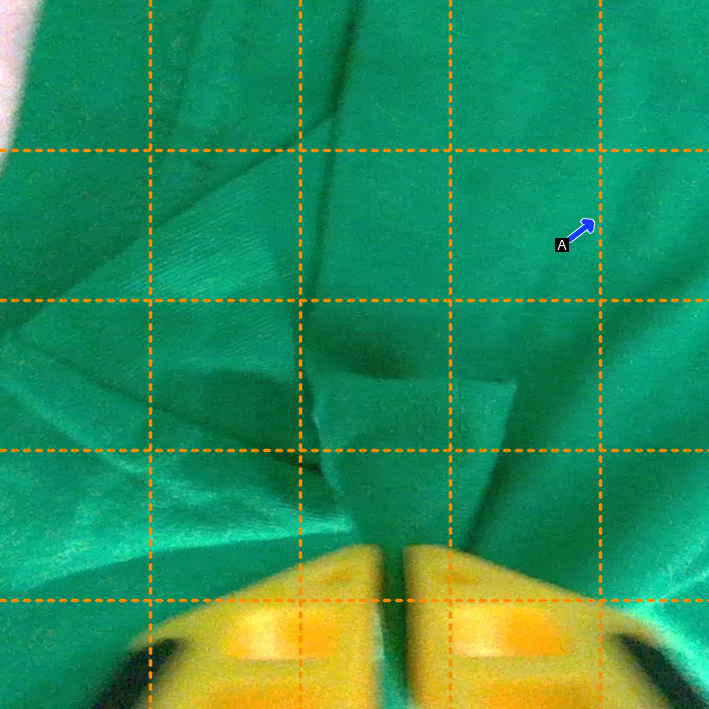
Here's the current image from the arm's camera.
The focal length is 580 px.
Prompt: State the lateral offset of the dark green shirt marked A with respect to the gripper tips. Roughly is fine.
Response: Right by 4 cm

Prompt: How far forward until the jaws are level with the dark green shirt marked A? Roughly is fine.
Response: 5 cm

